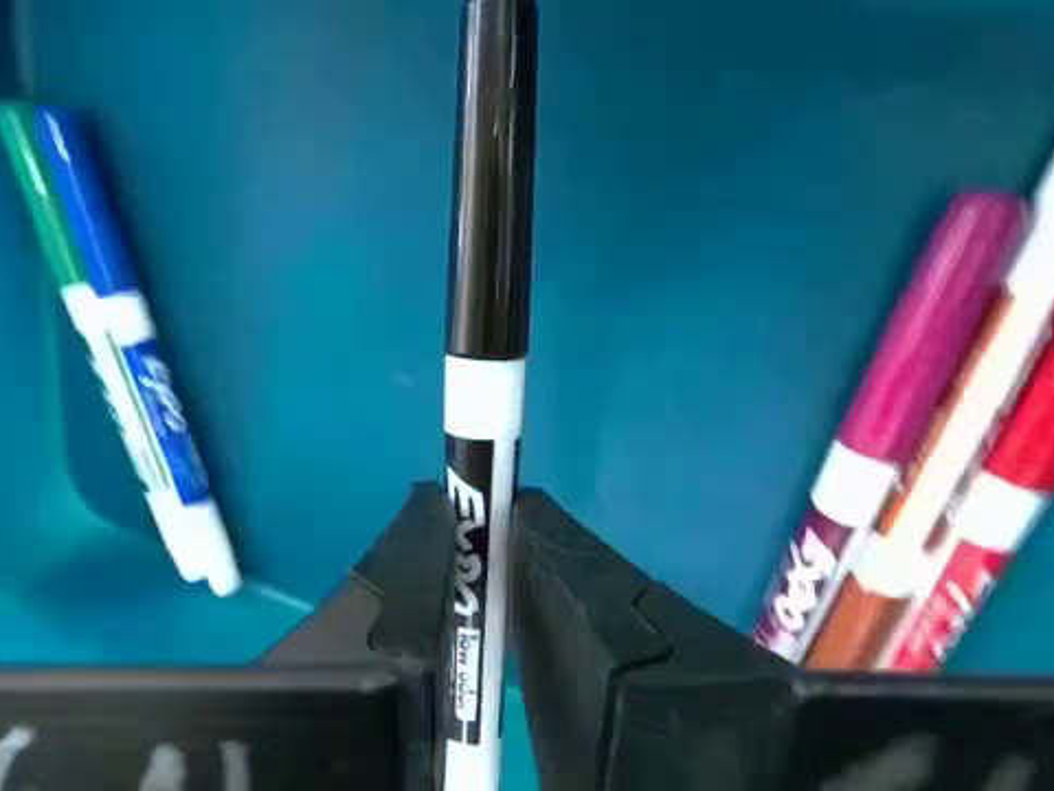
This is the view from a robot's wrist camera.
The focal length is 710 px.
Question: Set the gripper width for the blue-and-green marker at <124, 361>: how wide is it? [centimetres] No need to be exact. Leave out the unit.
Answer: 2

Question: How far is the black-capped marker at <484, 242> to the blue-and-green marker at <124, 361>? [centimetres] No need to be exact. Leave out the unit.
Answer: 12

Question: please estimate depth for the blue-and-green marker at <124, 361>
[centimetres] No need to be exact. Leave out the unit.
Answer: 18

